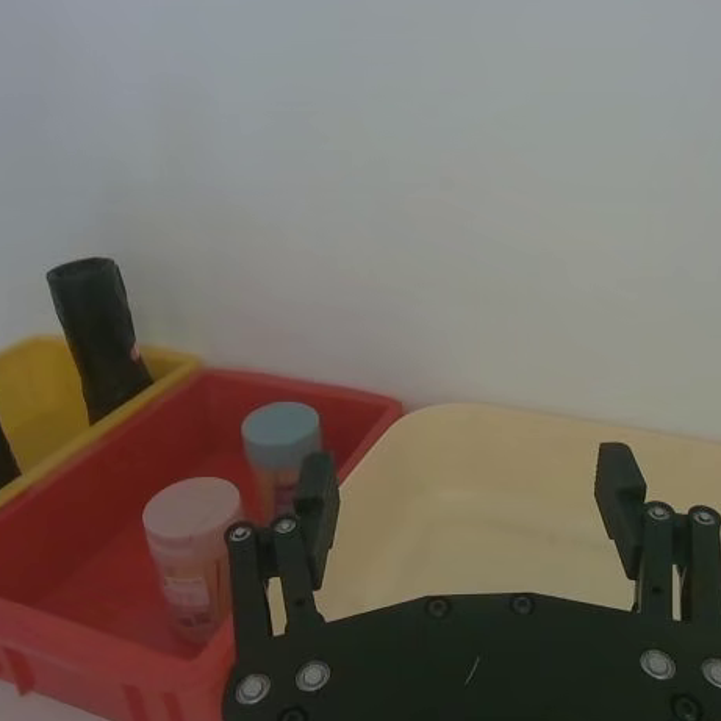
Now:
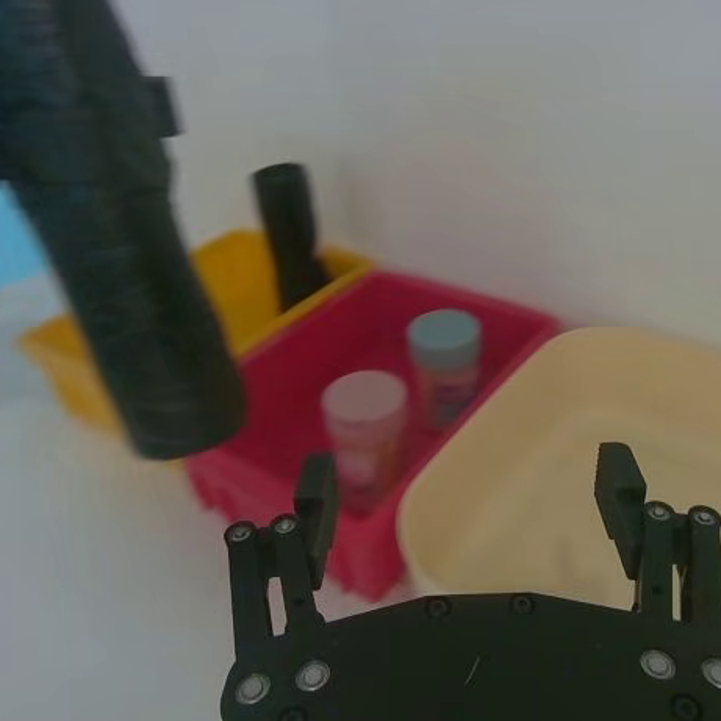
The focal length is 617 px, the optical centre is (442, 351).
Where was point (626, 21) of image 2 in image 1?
[435, 111]
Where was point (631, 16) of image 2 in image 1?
[439, 107]
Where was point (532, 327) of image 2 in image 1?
[377, 412]
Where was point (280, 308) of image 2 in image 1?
[90, 420]
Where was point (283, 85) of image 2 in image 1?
[86, 177]
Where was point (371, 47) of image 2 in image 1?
[183, 138]
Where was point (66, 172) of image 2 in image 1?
out of view
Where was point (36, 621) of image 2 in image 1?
out of view
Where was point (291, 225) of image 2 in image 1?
[100, 326]
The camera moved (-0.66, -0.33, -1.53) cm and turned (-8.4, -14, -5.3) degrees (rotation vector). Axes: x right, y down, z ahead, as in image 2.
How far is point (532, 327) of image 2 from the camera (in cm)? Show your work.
Match in image 1: (377, 412)
Lens distortion: small
With the camera's turn undone = (377, 412) rotated by (8.4, 14, 5.3) degrees = (527, 322)
Disparity in x = 527 - 532 = -5 px, too small to triangulate
Depth by eye: about 46.9 cm
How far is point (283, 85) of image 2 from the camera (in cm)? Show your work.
Match in image 1: (86, 177)
Lens distortion: small
With the camera's turn undone = (86, 177) rotated by (8.4, 14, 5.3) degrees = (272, 73)
Disparity in y = 73 - 85 = -12 px
Pixels from centre = 73 - 351 = -278 px
Depth = (focal length * move down - pixels from centre * move ahead) / disparity = (617 * (-0.33) - (-278) * (-1.53)) / (-12) = (-203.61 - 425.34) / (-12) = -628.95 / (-12) = 52.4 cm
